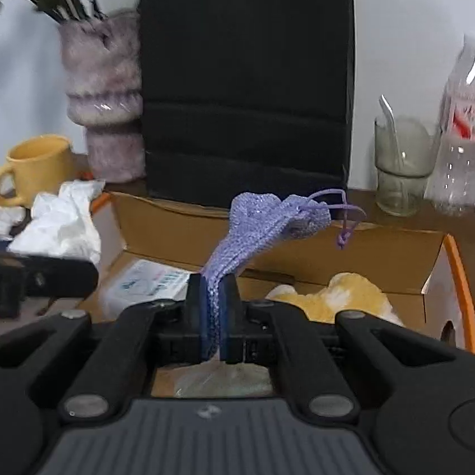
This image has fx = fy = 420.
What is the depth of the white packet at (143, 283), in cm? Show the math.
True size ≈ 7.9 cm
Endpoints: (98, 295), (189, 271)
Size in pixels = √((189 − 98)² + (295 − 271)²) = 94 px
Depth = focal length × true size / size in pixels = 420 × 7.9 / 94 = 35.3 cm
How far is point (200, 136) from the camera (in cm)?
50.6
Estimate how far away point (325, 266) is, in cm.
37.0
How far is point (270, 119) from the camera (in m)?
0.459
